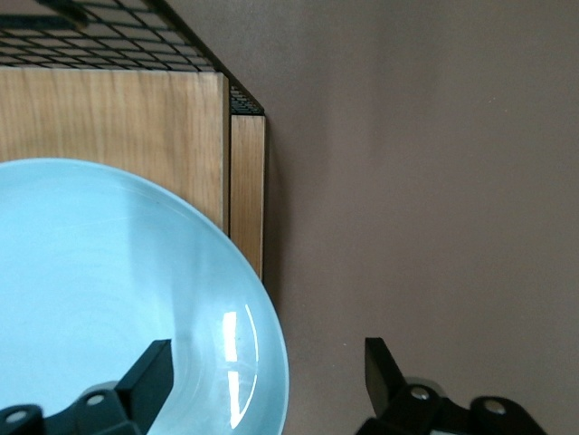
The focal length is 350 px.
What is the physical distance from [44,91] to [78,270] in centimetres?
7.7

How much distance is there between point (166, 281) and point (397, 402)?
0.105 metres

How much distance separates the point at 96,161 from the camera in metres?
0.149

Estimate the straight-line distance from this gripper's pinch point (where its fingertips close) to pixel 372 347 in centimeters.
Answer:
5.1

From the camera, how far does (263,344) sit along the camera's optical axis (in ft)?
0.512

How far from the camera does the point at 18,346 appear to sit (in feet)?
0.536

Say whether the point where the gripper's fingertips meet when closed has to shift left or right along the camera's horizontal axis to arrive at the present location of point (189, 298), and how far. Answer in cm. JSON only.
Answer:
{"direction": "left", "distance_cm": 3.5}

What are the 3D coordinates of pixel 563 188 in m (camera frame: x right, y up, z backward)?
(0.235, 0.026, -0.300)

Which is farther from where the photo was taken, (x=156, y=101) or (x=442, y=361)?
(x=442, y=361)

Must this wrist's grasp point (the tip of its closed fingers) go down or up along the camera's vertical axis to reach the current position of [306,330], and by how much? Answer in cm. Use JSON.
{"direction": "down", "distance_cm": 4.6}

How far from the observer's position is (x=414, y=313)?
1.070 ft

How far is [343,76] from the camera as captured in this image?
29.0 centimetres

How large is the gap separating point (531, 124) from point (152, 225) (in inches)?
12.12

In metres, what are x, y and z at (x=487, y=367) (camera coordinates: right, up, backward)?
(0.188, -0.143, -0.334)

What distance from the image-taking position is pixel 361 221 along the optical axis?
312 mm

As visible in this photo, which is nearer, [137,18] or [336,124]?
[137,18]

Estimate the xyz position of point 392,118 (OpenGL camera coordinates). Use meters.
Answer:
(0.085, 0.085, -0.295)

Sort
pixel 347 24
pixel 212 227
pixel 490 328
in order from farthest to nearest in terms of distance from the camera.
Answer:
pixel 490 328
pixel 347 24
pixel 212 227

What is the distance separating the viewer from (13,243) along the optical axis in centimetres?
15.1

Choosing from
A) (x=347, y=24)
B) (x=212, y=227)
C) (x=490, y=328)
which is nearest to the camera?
(x=212, y=227)

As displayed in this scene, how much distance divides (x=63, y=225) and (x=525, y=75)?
34.1 centimetres

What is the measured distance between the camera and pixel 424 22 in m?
0.280

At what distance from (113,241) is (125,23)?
8.8 cm

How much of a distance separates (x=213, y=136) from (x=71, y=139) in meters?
0.062

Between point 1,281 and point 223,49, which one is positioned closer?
point 1,281

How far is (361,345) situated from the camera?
334 mm

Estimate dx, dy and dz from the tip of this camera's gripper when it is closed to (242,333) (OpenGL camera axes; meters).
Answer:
(-0.012, 0.008, 0.006)
